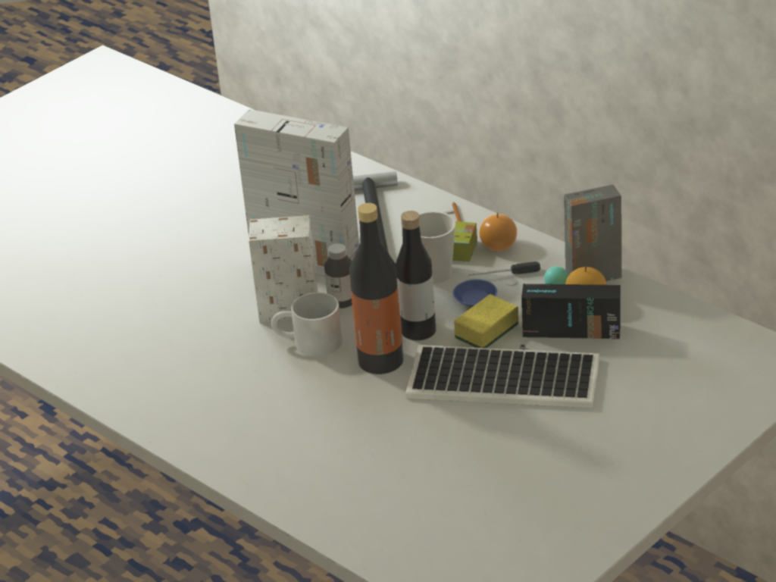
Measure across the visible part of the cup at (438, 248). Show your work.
Physical size ≈ 12.3 cm
Edges: (436, 212), (441, 282)
Apparent size = sqrt((441 - 436)^2 + (282 - 212)^2) = 70 px
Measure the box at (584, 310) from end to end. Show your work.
Physical size ≈ 16.2 cm
Edges: (521, 310), (620, 311)
Apparent size = sqrt((620 - 521)^2 + (311 - 310)^2) = 99 px
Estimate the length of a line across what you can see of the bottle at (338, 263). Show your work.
Physical size ≈ 10.4 cm
Edges: (338, 243), (338, 301)
Apparent size = 301 - 243 = 58 px
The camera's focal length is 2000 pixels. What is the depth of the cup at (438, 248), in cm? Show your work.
Distance = focal length * physical size / apparent size = 2000 * 12.3 / 70 = 351.4 cm
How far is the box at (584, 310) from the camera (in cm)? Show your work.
Distance = focal length * physical size / apparent size = 2000 * 16.2 / 99 = 327.3 cm
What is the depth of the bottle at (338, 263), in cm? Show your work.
Distance = focal length * physical size / apparent size = 2000 * 10.4 / 58 = 358.6 cm
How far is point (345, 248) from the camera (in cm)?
341.4
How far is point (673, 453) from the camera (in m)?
3.081
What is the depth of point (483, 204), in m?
4.193
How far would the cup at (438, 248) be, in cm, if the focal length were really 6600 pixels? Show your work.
Distance = focal length * physical size / apparent size = 6600 * 12.3 / 70 = 1159.7 cm
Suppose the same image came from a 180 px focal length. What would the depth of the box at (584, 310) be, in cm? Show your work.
Distance = focal length * physical size / apparent size = 180 * 16.2 / 99 = 29.5 cm
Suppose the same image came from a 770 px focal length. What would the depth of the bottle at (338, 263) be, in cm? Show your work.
Distance = focal length * physical size / apparent size = 770 * 10.4 / 58 = 138.1 cm
